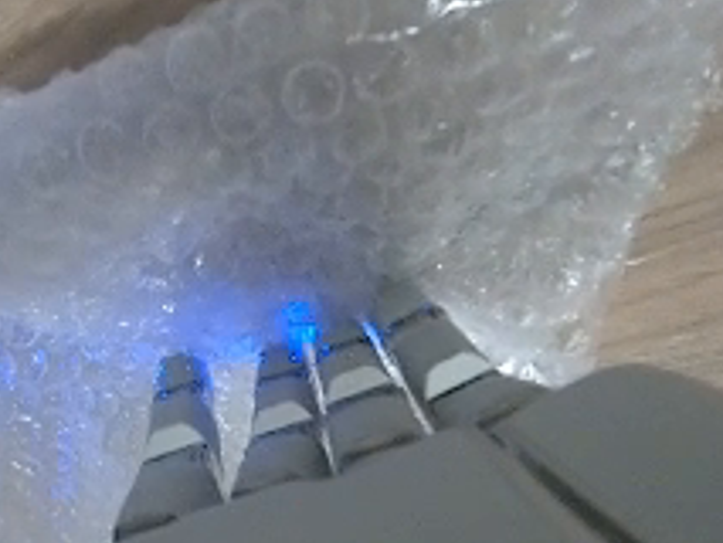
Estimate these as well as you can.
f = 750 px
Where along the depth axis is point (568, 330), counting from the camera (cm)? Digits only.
15.7
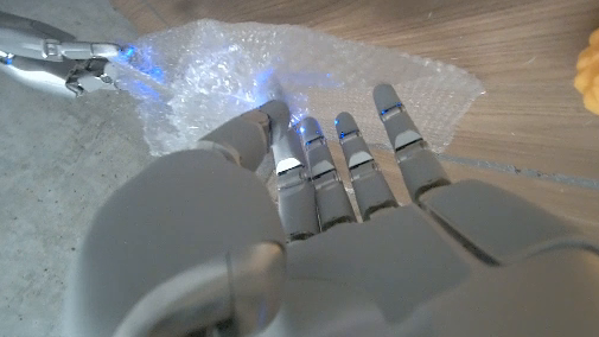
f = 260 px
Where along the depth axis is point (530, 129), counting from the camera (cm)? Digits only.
28.3
